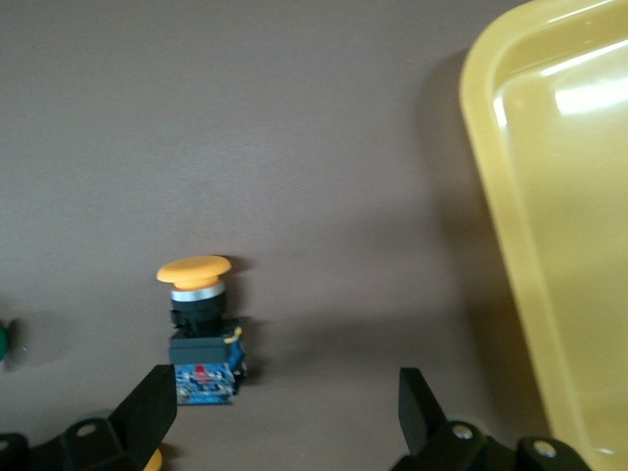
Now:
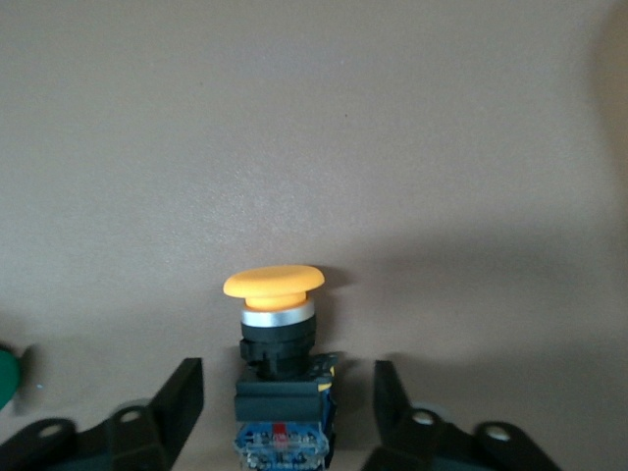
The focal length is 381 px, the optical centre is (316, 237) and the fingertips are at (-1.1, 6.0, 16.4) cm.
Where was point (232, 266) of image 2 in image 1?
[168, 256]
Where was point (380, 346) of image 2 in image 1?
[275, 312]
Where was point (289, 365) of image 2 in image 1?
[205, 327]
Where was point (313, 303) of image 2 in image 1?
[224, 283]
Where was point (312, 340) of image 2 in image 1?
[222, 309]
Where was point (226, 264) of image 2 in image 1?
[163, 255]
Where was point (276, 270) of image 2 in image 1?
[195, 261]
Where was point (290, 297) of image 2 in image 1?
[205, 280]
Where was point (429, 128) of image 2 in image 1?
[305, 155]
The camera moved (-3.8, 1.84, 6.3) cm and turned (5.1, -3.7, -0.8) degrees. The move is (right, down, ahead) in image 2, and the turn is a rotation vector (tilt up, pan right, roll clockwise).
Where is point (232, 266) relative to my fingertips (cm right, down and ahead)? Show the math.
Match in image 1: (168, 256)
Lens distortion: small
Corrected for the turn = (168, 256) rotated by (-5.1, 3.7, 0.8) degrees = (194, 288)
Disparity in x = 194 - 232 = -38 px
Pixels from centre = 194 - 316 = -122 px
Depth = (focal length · move right - pixels from centre · move ahead) / disparity = (381 · (-3.8) - (-122) · 6.3) / (-38) = (-1447.8 - (-768.6)) / (-38) = -679.2 / (-38) = 17.9 cm
Right of the camera = (x - centre x) · depth / focal length = (232 - 316) · 17.9 / 381 = -3.9 cm
Down from the camera = (y - centre y) · depth / focal length = (266 - 237) · 17.9 / 381 = 1.4 cm
Offset = (right, down, depth) - fingertips = (-3.9, 1.4, 17.9) - (-1.1, 6.0, 16.4) = (-2.8, -4.6, 1.5) cm
Would the fingertips close on that exact spot? no
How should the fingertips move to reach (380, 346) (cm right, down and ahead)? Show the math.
Match in image 1: (275, 312)
Lens distortion: small
Corrected for the turn = (275, 312) rotated by (-5.1, 3.7, 0.8) degrees = (298, 347)
Disparity in x = 298 - 380 = -82 px
Pixels from centre = 298 - 316 = -18 px
Depth = (focal length · move right - pixels from centre · move ahead) / disparity = (381 · (-3.8) - (-18) · 6.3) / (-82) = (-1447.8 - (-113.4)) / (-82) = -1334.4 / (-82) = 16.3 cm
Right of the camera = (x - centre x) · depth / focal length = (380 - 316) · 16.3 / 381 = 2.7 cm
Down from the camera = (y - centre y) · depth / focal length = (346 - 237) · 16.3 / 381 = 4.7 cm
Offset = (right, down, depth) - fingertips = (2.7, 4.7, 16.3) - (-1.1, 6.0, 16.4) = (3.8, -1.3, -0.1) cm
Would the fingertips close on that exact spot? maybe
